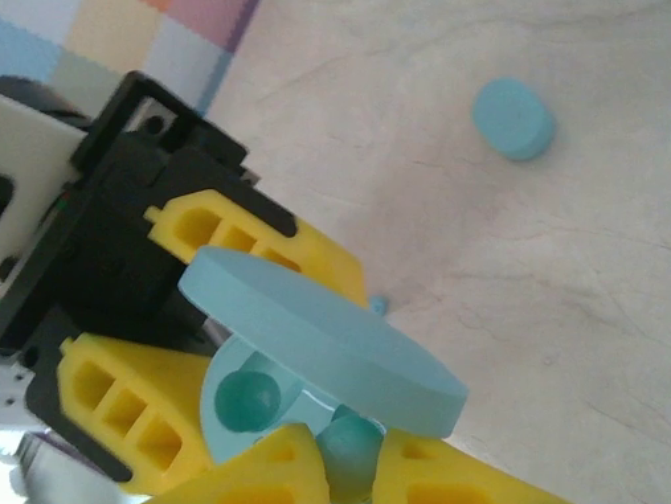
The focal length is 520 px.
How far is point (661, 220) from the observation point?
0.952 ft

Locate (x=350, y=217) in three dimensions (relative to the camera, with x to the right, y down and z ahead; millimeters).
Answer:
(13, -30, 454)

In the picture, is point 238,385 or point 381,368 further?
point 238,385

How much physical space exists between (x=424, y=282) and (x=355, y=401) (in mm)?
319

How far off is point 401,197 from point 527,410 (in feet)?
0.613

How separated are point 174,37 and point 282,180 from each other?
0.272m

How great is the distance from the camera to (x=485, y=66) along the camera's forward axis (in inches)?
15.47

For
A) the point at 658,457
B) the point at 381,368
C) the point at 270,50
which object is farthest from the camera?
the point at 270,50

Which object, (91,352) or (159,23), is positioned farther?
(159,23)

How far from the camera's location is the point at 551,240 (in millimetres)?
330

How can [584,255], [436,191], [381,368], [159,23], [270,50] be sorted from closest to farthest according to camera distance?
[381,368]
[584,255]
[436,191]
[270,50]
[159,23]

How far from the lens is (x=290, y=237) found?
0.416 ft

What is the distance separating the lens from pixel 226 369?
123 mm

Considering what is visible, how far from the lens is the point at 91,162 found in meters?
0.152

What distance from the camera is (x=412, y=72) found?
0.441 meters

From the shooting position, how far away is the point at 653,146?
0.301 m

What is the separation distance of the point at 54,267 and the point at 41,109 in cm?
7.4

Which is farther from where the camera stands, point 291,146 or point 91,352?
point 291,146

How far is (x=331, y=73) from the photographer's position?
51.2 centimetres

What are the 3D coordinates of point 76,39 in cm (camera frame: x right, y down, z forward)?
(-29.2, -24.0, 58.9)

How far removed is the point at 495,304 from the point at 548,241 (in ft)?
0.176

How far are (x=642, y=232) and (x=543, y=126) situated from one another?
0.088 m

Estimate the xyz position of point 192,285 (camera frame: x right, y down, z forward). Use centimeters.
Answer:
(-2.5, 0.6, 9.1)
